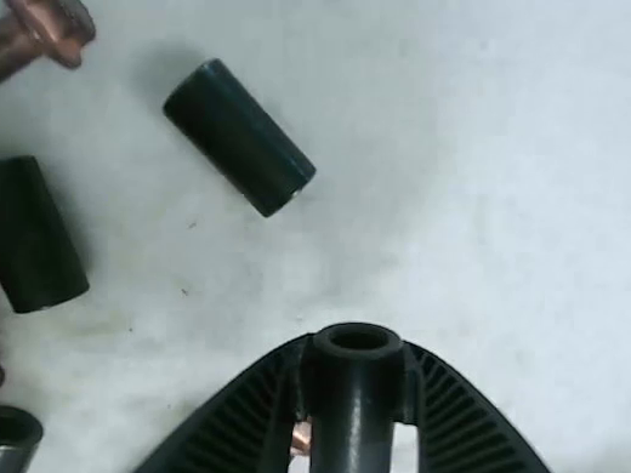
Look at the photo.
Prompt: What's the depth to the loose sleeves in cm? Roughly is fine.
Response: 13

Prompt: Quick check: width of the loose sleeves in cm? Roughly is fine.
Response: 2

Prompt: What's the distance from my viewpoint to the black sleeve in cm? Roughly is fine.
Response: 12

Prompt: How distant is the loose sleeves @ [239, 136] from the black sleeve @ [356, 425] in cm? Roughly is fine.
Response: 7

